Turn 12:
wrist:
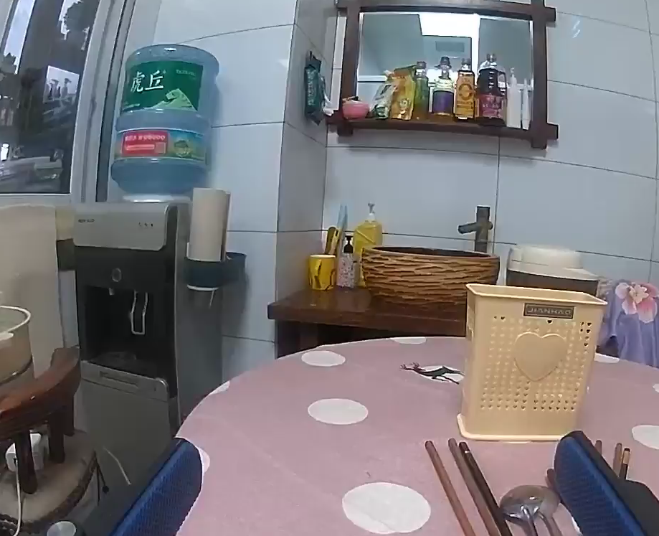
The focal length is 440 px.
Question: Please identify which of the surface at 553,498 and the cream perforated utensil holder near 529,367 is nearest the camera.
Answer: the surface at 553,498

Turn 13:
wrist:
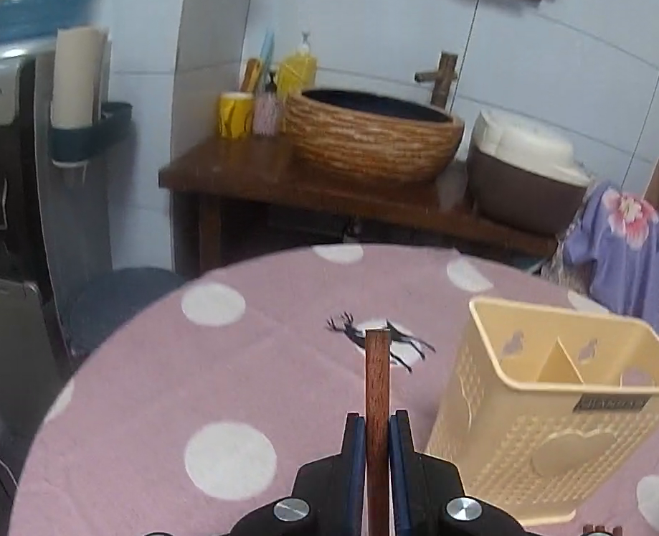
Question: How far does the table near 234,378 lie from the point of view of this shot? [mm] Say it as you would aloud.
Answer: three hundred seventy-one millimetres

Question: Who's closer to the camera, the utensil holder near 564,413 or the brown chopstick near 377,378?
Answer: the brown chopstick

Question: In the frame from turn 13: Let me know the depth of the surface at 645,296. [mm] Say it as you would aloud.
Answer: seven hundred twenty-three millimetres

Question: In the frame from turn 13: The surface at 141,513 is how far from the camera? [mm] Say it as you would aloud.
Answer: two hundred forty-five millimetres

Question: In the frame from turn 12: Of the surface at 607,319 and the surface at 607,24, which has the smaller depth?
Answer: the surface at 607,319

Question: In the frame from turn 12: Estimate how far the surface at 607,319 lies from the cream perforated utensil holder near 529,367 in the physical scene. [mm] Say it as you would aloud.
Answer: seven hundred three millimetres

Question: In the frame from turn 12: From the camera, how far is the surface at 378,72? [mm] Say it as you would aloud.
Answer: one thousand four hundred sixty-nine millimetres

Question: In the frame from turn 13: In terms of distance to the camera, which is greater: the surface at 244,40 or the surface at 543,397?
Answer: the surface at 244,40

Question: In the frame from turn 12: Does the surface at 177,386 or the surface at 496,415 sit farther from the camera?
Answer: the surface at 177,386

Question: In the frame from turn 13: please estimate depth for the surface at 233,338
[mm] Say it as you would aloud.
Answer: four hundred fifteen millimetres

